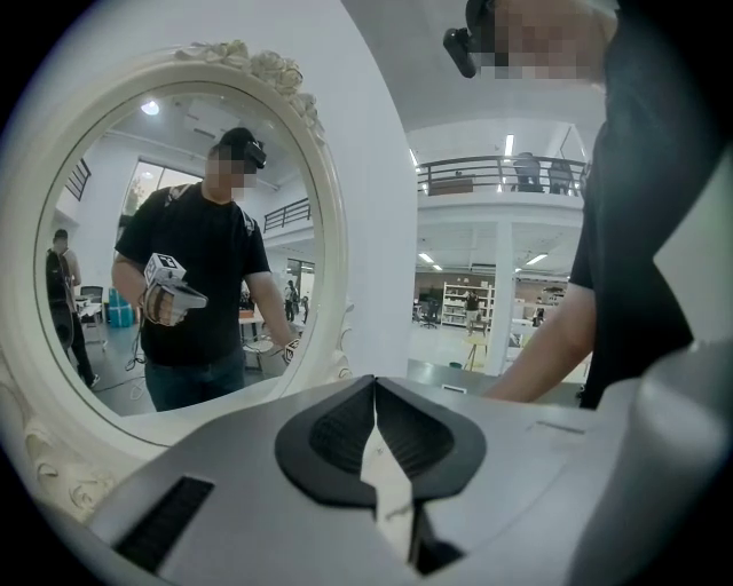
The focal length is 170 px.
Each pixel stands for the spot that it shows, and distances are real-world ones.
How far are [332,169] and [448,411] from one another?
0.398m

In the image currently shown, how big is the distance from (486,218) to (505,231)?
1.106 feet

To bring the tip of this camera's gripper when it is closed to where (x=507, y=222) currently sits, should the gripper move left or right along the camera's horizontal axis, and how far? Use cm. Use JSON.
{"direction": "right", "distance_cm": 195.1}

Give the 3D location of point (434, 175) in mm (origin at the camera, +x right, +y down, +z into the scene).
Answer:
(1147, -2028, 2524)

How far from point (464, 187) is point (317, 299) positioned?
3042 millimetres

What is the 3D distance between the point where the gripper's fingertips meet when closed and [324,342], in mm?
270

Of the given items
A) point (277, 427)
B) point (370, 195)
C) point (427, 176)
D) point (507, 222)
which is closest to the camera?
point (277, 427)

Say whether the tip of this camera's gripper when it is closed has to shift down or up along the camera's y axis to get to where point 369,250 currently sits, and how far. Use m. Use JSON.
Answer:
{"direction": "up", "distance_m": 0.177}

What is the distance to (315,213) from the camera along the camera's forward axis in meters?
0.343

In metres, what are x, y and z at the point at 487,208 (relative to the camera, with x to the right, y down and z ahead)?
(1.715, -1.219, 2.048)

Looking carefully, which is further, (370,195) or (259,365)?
(259,365)

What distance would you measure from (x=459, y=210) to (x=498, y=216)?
573 millimetres

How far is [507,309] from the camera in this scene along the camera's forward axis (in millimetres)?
2020

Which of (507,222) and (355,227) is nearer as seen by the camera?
(355,227)

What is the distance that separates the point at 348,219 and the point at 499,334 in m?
2.684

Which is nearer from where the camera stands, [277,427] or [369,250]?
[277,427]

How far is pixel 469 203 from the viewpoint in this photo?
209.9 cm

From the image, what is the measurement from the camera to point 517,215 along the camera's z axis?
185.2cm

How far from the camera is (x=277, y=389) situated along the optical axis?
29.1cm

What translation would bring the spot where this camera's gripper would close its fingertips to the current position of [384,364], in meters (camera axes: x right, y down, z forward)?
(0.057, 0.226, 0.539)

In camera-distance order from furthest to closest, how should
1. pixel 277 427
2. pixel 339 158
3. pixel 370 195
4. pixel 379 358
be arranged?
1. pixel 379 358
2. pixel 370 195
3. pixel 339 158
4. pixel 277 427

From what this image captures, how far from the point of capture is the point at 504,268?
6.634ft

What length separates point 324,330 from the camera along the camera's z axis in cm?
35.9

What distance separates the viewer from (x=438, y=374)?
250.0 cm

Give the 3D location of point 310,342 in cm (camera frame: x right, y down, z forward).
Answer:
(-11.9, 10.3, 34.5)

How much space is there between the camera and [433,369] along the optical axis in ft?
8.964

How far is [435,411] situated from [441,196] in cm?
292.2
